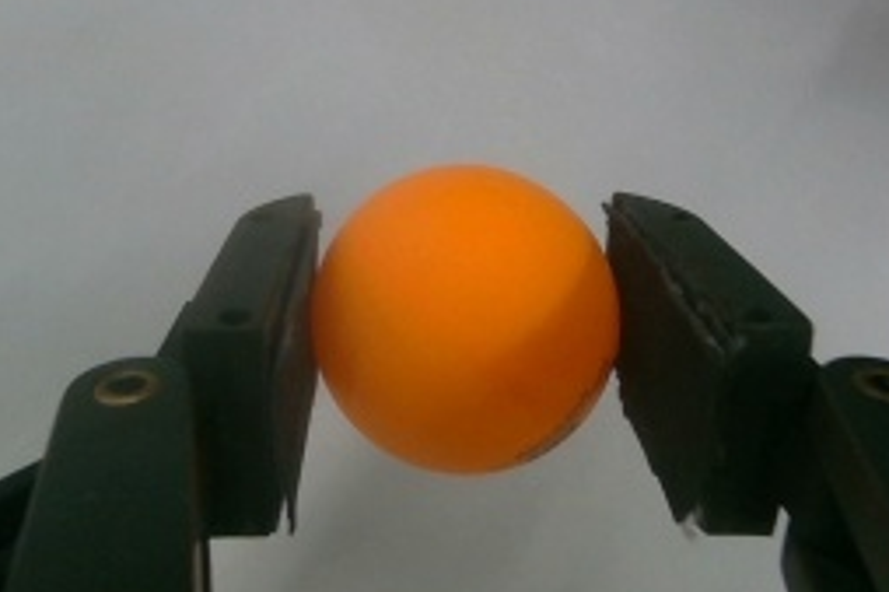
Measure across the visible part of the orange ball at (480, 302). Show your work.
Actual size ≈ 3.6 cm
Edges: (358, 425), (571, 212)
Apparent size = √((571 − 358)² + (425 − 212)²) = 301 px
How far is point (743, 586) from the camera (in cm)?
16.8
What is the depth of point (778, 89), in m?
0.252
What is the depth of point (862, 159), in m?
0.244
